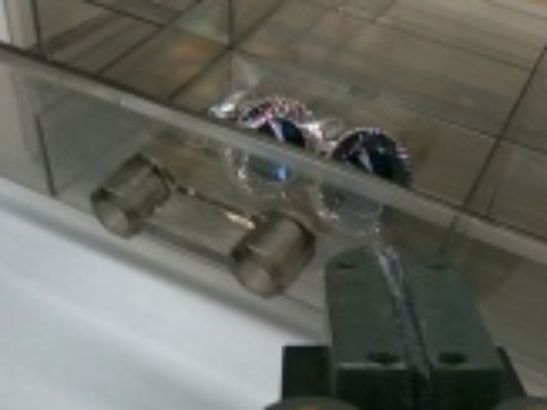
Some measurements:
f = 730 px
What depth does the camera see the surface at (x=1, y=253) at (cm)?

22.0

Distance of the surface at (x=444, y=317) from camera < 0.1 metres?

yes

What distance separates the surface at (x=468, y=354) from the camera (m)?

0.072

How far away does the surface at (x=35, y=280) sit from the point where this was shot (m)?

0.213

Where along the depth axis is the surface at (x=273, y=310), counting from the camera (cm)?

21.0

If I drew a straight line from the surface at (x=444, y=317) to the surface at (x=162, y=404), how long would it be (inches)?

4.8

